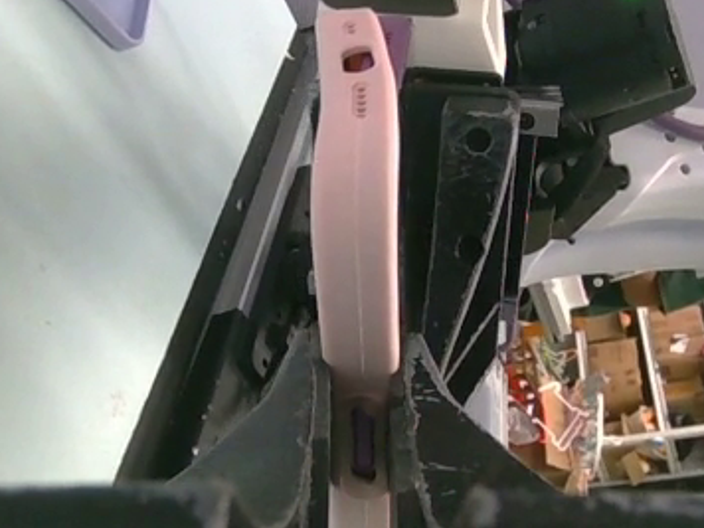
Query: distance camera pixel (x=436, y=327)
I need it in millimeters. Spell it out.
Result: two hundred thirty-three millimetres
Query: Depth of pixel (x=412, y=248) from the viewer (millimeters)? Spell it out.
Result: two hundred thirty-nine millimetres
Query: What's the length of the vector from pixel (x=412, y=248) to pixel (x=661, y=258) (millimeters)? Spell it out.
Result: two hundred seventy-three millimetres
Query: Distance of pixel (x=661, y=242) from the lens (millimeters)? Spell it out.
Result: four hundred forty-six millimetres
